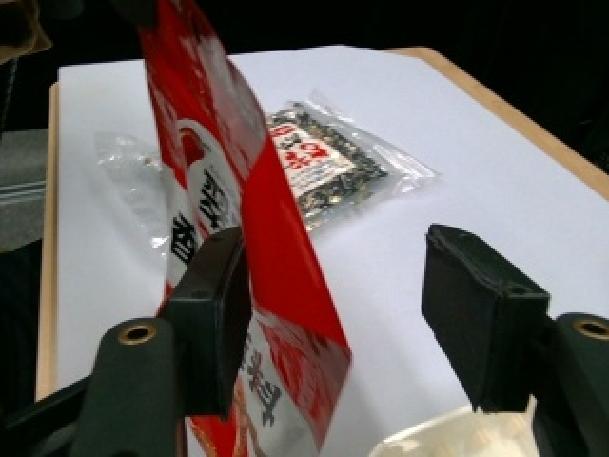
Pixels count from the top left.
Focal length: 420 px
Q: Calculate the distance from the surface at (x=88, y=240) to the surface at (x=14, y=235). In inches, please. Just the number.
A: 42.1
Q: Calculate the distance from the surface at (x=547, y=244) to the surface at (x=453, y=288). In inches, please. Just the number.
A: 13.3
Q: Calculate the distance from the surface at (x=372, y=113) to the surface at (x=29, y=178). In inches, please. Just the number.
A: 50.9
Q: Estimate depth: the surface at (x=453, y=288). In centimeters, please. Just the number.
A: 8.5
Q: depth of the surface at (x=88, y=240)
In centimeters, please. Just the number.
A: 32.5
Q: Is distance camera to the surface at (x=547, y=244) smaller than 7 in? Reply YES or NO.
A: NO
